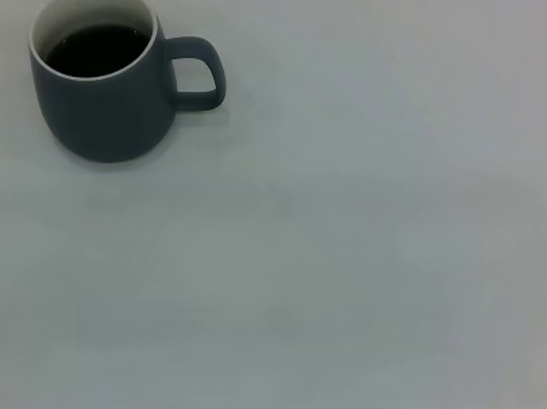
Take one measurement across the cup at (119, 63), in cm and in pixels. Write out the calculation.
Physical size ≈ 10.2 cm
Edges: (42, 114), (163, 35)
Size in the image = √((163 - 42)² + (114 - 35)²) = 145 px
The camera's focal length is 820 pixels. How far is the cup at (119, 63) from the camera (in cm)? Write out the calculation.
Depth = focal length · physical size / size in the image = 820 · 10.2 / 145 = 57.7 cm
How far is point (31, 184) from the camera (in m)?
0.581
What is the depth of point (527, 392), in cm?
50.0
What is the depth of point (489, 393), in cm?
50.1
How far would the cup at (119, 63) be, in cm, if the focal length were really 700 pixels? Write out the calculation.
Depth = focal length · physical size / size in the image = 700 · 10.2 / 145 = 49.2 cm
